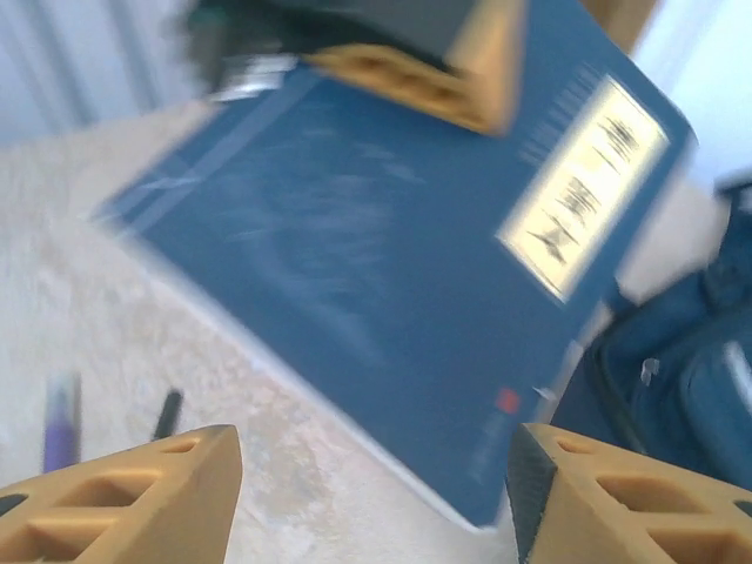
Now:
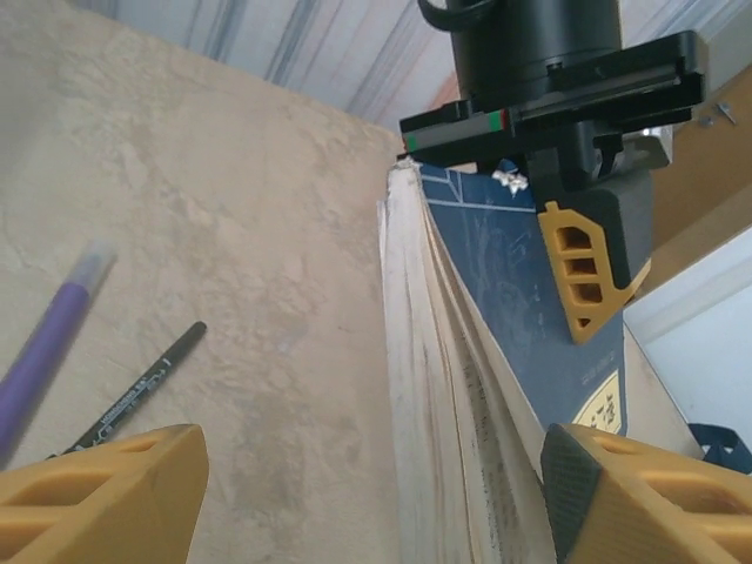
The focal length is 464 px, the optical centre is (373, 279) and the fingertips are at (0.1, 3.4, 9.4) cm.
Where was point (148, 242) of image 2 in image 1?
[100, 345]
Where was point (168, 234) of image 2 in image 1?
[113, 326]
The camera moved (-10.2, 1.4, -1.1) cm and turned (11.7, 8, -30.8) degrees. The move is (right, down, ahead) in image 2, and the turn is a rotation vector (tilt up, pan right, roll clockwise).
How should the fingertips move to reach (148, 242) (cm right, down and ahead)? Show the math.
Match in image 1: (100, 345)
Lens distortion: small
With the camera's turn undone = (100, 345) rotated by (-11.7, -8, 30.8) degrees = (-20, 263)
Shift in x = -20 - 148 = -168 px
Pixels from centre = -20 - 373 = -393 px
Depth = (focal length * move right - pixels from centre * move ahead) / shift = (464 * (-10.2) - (-393) * (-1.1)) / (-168) = (-4732.8 - 432.3) / (-168) = -5165.1 / (-168) = 30.7 cm
Right of the camera = (x - centre x) * depth / focal length = (148 - 373) * 30.7 / 464 = -14.9 cm
Down from the camera = (y - centre y) * depth / focal length = (242 - 279) * 30.7 / 464 = -2.4 cm
From the fingertips = (right, down, depth) - fingertips = (-14.9, -2.4, 30.7) - (0.1, 3.4, 9.4) = (-15.0, -5.8, 21.3) cm
If I closed now, would that point be between the fingertips? no
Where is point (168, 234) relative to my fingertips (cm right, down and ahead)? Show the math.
Match in image 1: (113, 326)
Lens distortion: small
With the camera's turn undone = (113, 326) rotated by (-11.7, -8, 30.8) degrees = (8, 253)
Shift in x = 8 - 168 = -160 px
Pixels from centre = 8 - 373 = -365 px
Depth = (focal length * move right - pixels from centre * move ahead) / shift = (464 * (-10.2) - (-365) * (-1.1)) / (-160) = (-4732.8 - 401.5) / (-160) = -5134.3 / (-160) = 32.1 cm
Right of the camera = (x - centre x) * depth / focal length = (168 - 373) * 32.1 / 464 = -14.2 cm
Down from the camera = (y - centre y) * depth / focal length = (234 - 279) * 32.1 / 464 = -3.1 cm
From the fingertips = (right, down, depth) - fingertips = (-14.2, -3.1, 32.1) - (0.1, 3.4, 9.4) = (-14.3, -6.5, 22.7) cm
If I closed now, would that point be between the fingertips? no
